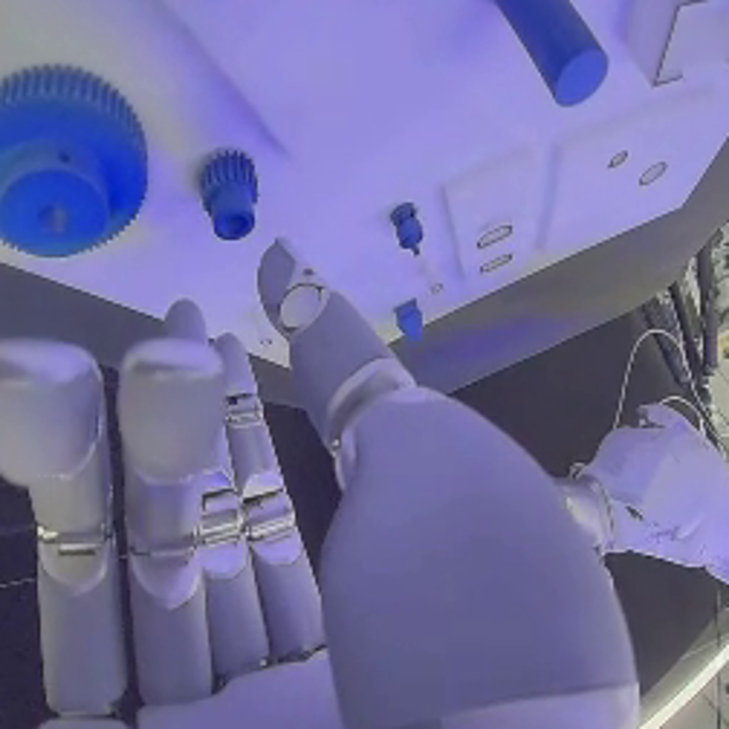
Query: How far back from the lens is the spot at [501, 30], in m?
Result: 0.111m.
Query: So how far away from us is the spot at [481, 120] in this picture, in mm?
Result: 158mm.
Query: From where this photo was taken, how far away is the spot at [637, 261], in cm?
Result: 39.6cm.
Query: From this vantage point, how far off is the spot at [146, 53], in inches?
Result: 3.5in.
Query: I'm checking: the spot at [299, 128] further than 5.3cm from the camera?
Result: Yep.
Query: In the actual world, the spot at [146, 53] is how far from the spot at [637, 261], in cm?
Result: 49.0cm.
